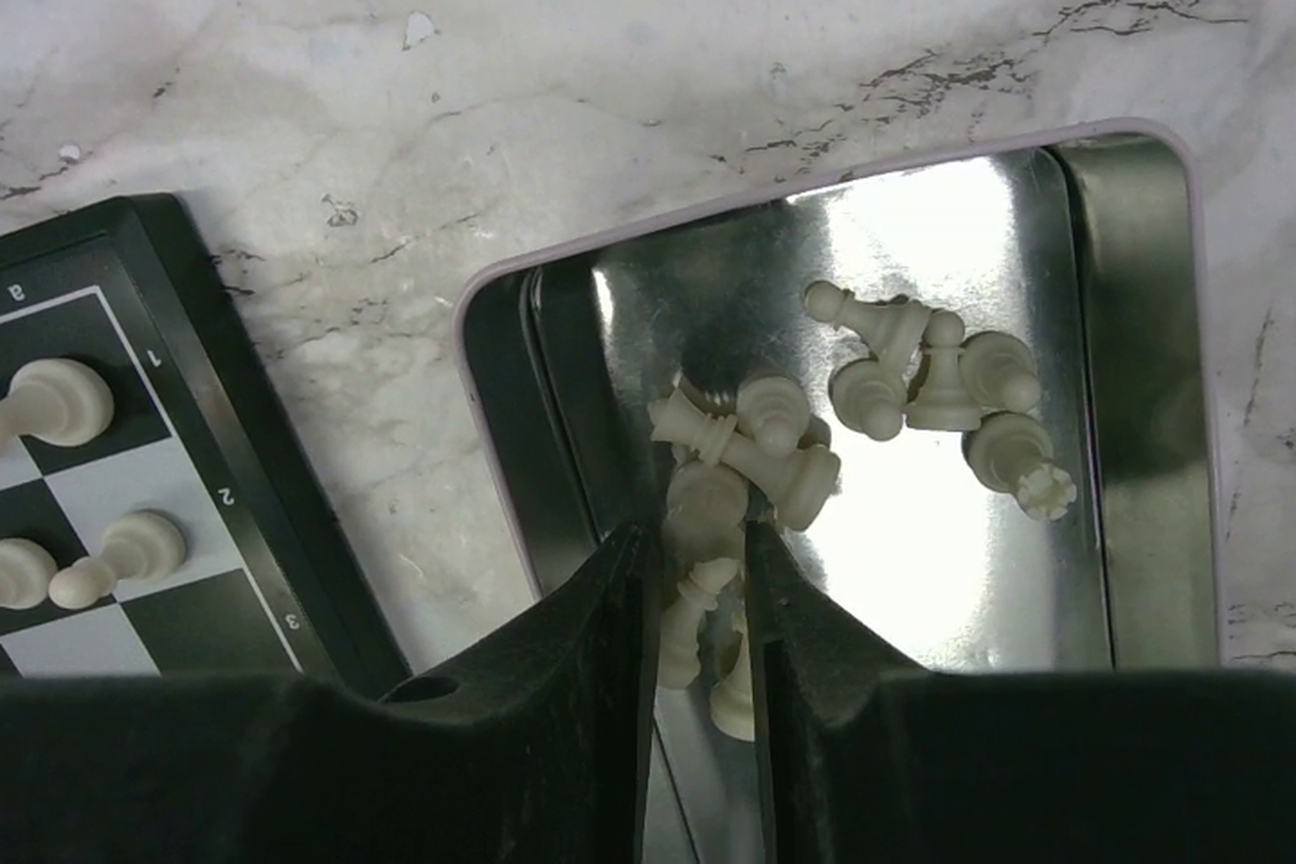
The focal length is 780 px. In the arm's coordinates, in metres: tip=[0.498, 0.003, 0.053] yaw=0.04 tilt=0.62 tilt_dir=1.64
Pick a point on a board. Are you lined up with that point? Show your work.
Board: pixel (96, 288)
Going straight down, the gripper lands at: (706, 501)
Gap right in the image ≈ -0.120 m
Gap up in the image ≈ 0.047 m
Image right, in the arm's axes = (cos(yaw), sin(yaw)) = (cos(0.04), sin(0.04)) = (0.999, 0.040)
Image up, in the arm's axes = (-sin(yaw), cos(yaw)) = (-0.040, 0.999)
Move = gap right × image right + gap up × image up = -0.120 × (0.999, 0.040) + 0.047 × (-0.040, 0.999) = (-0.122, 0.042) m
Target = tip + move = (0.498, 0.003) + (-0.122, 0.042) = (0.376, 0.045) m
Length of the move = √((-0.122)² + 0.042²) = 0.129 m
Lined up (within 0.02 m)? 0.129 ≥ 0.02, so no
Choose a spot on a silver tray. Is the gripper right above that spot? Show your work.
Silver tray: pixel (1028, 233)
Going straight down, the gripper lands at: (706, 501)
Gap right in the image ≈ 0.068 m
Gap up in the image ≈ 0.055 m
Image right, in the arm's axes = (cos(yaw), sin(yaw)) = (cos(0.04), sin(0.04)) = (0.999, 0.040)
Image up, in the arm's axes = (-sin(yaw), cos(yaw)) = (-0.040, 0.999)
Move = gap right × image right + gap up × image up = 0.068 × (0.999, 0.040) + 0.055 × (-0.040, 0.999) = (0.066, 0.058) m
Target = tip + move = (0.498, 0.003) + (0.066, 0.058) = (0.564, 0.061) m
Length of the move = √(0.066² + 0.058²) = 0.088 m
Lined up (within 0.02 m)? 0.088 ≥ 0.02, so no
